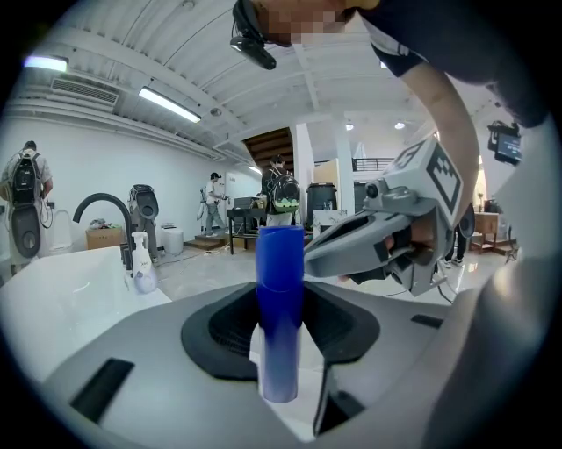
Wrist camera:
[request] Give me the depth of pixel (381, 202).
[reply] around 0.4 feet
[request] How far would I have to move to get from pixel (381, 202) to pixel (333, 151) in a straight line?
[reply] around 24.3 feet
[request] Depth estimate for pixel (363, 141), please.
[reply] around 20.0 feet
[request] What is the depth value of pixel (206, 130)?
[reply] around 8.6 feet
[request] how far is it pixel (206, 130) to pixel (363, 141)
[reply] around 25.1 feet
